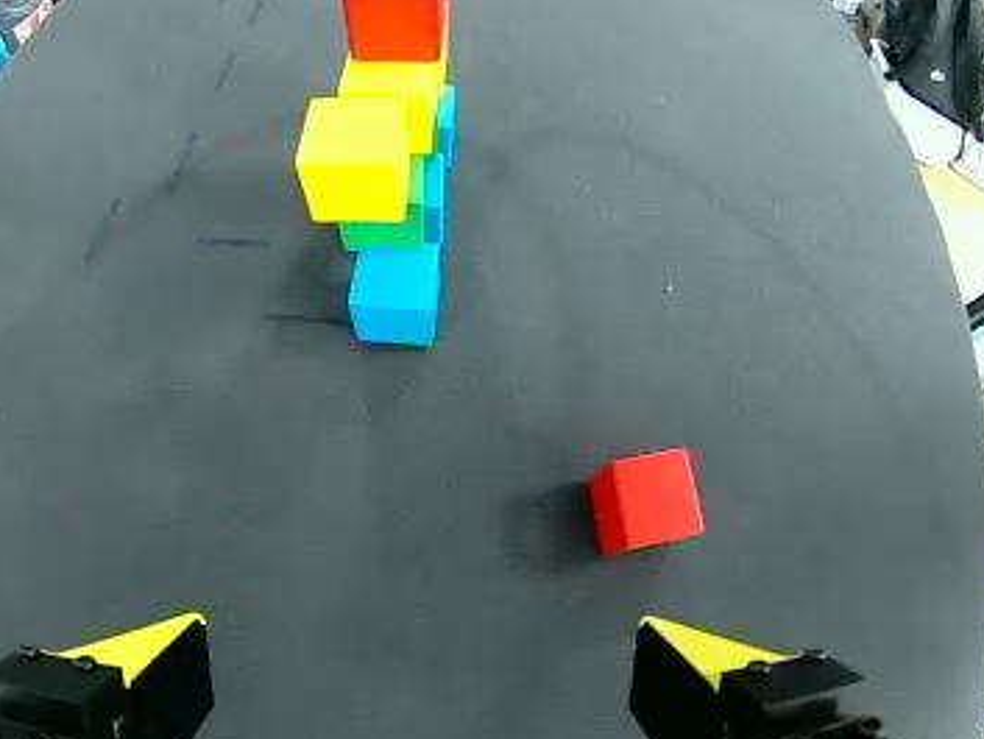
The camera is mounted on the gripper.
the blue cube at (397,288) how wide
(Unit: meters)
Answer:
0.032 m
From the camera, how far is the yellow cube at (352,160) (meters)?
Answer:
0.156 m
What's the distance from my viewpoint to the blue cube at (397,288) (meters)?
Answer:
0.208 m
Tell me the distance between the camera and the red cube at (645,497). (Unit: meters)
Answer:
0.186 m
